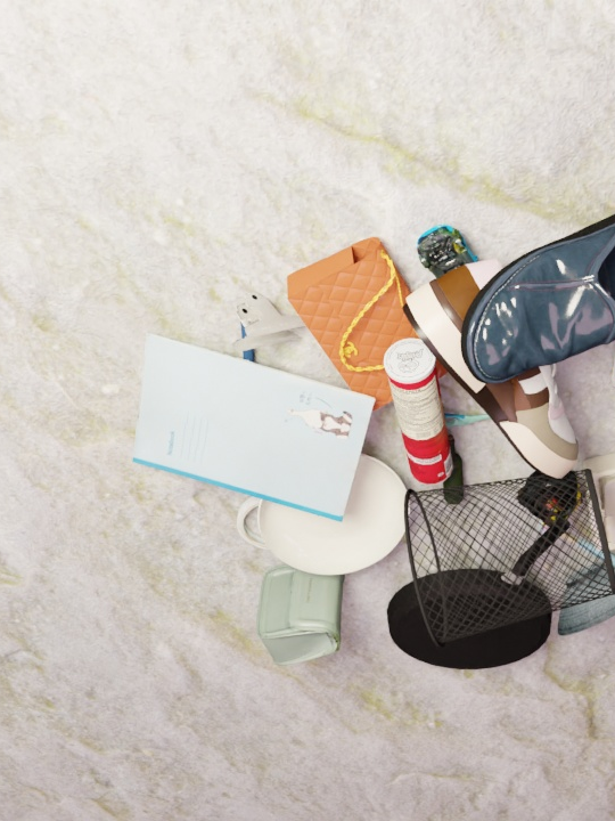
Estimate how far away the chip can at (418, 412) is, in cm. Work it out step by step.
Edge pixels: (403, 339), (439, 485)
True size parallel to the image plane ~ 16.1 cm
Size in the image = sqrt((439 - 403)**2 + (485 - 339)**2) = 150 px
Focal length ~ 1050 px
Depth = focal length * true size / size in the image = 1050 * 16.1 / 150 = 112.7 cm
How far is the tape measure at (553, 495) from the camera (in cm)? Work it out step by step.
Edge pixels: (516, 498), (580, 498)
True size parallel to the image plane ~ 7.8 cm
Size in the image = 580 - 516 = 64 px
Depth = focal length * true size / size in the image = 1050 * 7.8 / 64 = 128.0 cm
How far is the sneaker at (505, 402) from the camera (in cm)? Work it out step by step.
Edge pixels: (448, 271), (557, 478)
True size parallel to the image plane ~ 24.4 cm
Size in the image = sqrt((557 - 448)**2 + (478 - 271)**2) = 234 px
Depth = focal length * true size / size in the image = 1050 * 24.4 / 234 = 109.5 cm
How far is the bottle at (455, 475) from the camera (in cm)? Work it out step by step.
Edge pixels: (453, 435), (452, 504)
True size parallel to the image plane ~ 8.2 cm
Size in the image = sqrt((453 - 452)**2 + (504 - 435)**2) = 69 px
Depth = focal length * true size / size in the image = 1050 * 8.2 / 69 = 124.8 cm
